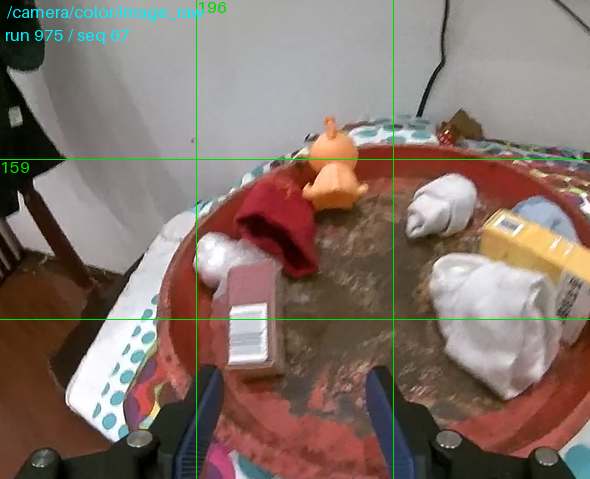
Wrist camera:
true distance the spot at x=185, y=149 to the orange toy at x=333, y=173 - 0.515 m.
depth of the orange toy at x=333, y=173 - 0.295 m.
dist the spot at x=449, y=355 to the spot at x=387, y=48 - 0.419 m.
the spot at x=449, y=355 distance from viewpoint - 0.176 m.
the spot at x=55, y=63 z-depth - 0.696 m.
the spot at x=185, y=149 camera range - 0.709 m.
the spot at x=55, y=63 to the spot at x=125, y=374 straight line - 0.862 m.
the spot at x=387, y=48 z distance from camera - 0.422 m.
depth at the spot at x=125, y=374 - 0.401 m.
